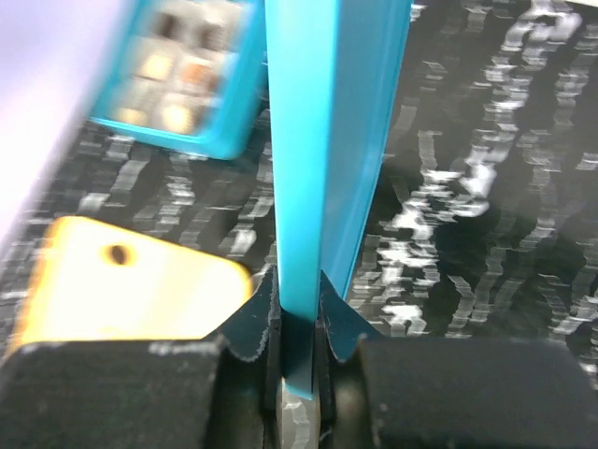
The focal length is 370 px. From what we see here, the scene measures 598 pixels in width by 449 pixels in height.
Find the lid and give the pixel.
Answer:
[322, 140]

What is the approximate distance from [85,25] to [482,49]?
54.8 centimetres

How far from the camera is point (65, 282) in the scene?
1.556ft

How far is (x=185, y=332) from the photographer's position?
0.398 meters

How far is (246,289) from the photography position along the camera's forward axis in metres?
0.380

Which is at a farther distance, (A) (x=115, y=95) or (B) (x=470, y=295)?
(A) (x=115, y=95)

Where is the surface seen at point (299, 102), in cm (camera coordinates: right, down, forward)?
(-0.1, -2.3, 6.5)

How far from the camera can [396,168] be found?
0.353m

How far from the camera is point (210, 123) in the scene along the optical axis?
371 millimetres

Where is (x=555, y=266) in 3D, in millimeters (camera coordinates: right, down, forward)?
(205, 30, 293)

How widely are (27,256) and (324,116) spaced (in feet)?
1.969

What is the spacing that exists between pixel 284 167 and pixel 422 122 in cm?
31.4

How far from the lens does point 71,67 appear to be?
0.548 metres

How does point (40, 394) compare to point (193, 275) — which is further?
point (193, 275)

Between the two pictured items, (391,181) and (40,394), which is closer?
(40,394)

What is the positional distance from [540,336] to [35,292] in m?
0.590

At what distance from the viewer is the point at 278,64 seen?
0.061 meters

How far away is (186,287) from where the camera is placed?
40.8 centimetres
